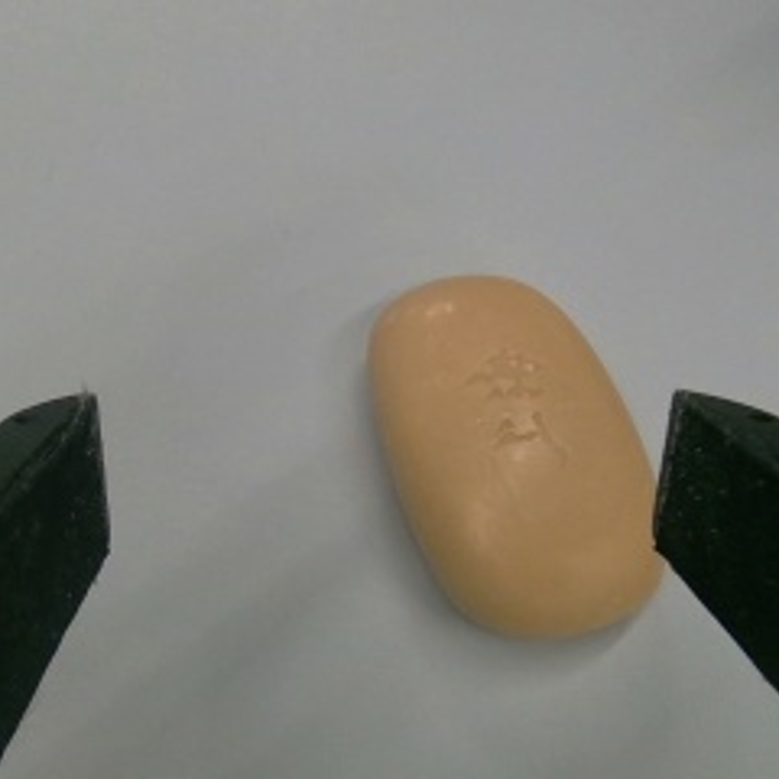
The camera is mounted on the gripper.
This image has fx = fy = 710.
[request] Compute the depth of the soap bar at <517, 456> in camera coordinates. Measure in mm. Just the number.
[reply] 149
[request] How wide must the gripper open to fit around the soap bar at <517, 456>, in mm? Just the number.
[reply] 55
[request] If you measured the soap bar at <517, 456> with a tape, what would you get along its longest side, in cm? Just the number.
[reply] 8.7
